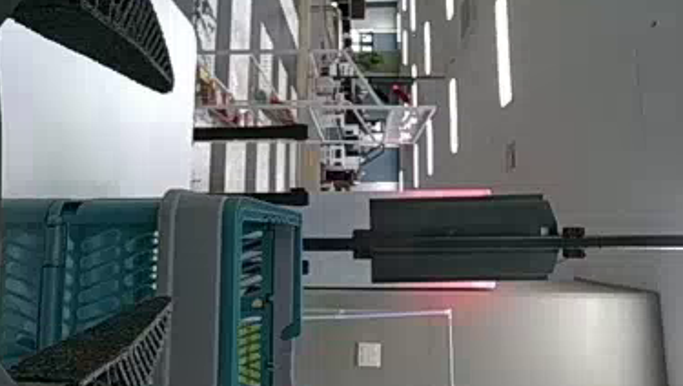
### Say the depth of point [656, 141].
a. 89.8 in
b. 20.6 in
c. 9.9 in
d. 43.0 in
a. 89.8 in

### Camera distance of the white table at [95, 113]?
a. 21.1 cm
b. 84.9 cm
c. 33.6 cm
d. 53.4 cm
d. 53.4 cm

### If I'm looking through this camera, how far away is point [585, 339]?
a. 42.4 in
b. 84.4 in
b. 84.4 in

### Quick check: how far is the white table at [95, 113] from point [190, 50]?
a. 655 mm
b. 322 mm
b. 322 mm

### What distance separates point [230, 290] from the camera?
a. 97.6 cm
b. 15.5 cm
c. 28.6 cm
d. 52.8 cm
c. 28.6 cm

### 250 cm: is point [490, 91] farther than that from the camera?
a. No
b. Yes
b. Yes

